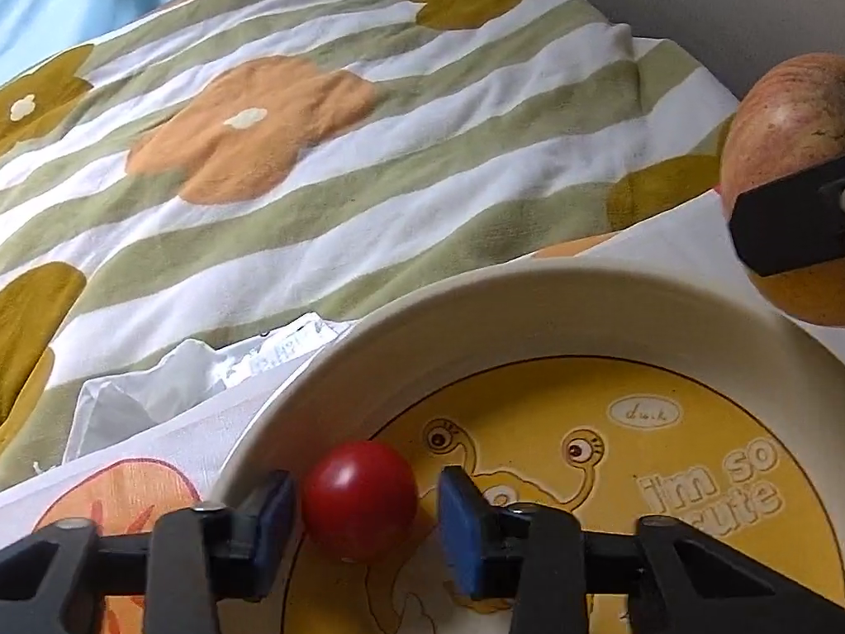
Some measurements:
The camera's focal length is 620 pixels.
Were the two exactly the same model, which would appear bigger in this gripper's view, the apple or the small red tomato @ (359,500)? the apple
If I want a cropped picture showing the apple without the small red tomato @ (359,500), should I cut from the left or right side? left
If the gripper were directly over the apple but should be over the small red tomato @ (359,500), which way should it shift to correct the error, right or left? left
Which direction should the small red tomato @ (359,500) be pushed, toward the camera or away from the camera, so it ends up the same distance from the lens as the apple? toward the camera
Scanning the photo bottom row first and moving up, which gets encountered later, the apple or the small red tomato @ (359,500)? the apple
